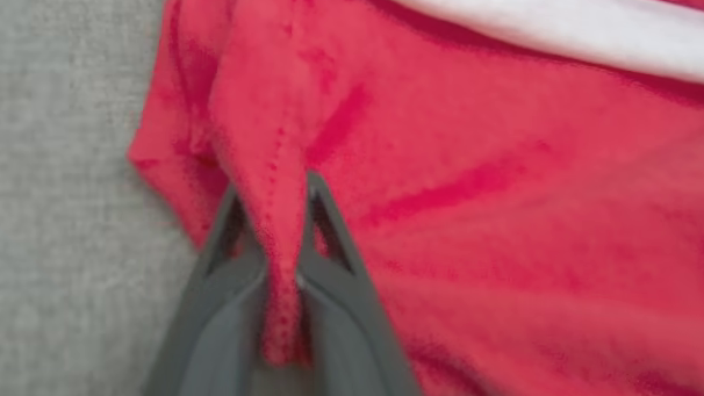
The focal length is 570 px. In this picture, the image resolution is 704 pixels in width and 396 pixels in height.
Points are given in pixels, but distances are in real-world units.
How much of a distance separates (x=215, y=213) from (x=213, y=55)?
3.6cm

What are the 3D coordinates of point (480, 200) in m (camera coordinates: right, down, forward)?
(0.026, 0.000, 0.122)

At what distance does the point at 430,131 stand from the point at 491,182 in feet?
0.055

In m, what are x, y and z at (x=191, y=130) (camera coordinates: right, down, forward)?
(-0.031, -0.013, 0.109)

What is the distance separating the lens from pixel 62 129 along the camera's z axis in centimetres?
10.2

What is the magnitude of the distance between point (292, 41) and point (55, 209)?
0.194ft

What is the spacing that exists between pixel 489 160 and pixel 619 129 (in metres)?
0.043

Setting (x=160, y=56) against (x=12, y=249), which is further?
(x=160, y=56)

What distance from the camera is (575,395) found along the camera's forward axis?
0.101 m

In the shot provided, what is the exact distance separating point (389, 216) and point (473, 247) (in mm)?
16

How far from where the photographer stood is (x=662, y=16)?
159mm

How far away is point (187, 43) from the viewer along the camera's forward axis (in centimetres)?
11.6

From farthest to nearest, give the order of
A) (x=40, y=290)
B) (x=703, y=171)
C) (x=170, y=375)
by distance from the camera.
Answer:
(x=703, y=171) > (x=40, y=290) > (x=170, y=375)

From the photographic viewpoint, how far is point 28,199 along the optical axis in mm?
93

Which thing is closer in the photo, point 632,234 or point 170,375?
point 170,375

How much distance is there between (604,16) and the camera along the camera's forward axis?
0.153 m

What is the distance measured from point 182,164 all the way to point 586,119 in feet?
0.321

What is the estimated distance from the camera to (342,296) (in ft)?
0.251

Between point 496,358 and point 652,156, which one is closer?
point 496,358

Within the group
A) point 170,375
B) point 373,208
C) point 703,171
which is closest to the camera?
point 170,375

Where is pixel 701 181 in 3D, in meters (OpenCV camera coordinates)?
(0.074, -0.004, 0.128)

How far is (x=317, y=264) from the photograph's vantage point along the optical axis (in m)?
0.083

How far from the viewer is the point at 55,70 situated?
0.355 ft
